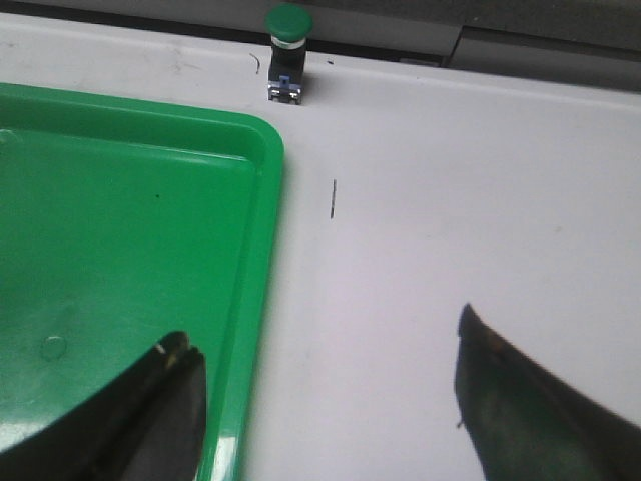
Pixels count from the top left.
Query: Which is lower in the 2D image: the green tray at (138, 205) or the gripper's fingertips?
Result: the gripper's fingertips
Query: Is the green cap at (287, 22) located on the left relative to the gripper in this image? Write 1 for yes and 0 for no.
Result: 1
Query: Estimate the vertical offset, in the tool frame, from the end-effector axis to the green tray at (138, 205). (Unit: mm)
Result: 45 millimeters down
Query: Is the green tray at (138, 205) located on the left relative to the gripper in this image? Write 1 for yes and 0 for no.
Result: 1
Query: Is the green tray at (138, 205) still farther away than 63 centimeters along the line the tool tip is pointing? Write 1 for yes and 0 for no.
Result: 0
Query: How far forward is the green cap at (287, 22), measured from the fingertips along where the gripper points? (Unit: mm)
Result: ~322 millimeters
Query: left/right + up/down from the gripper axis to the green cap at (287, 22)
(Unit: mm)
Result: 29 millimeters left / 86 millimeters up
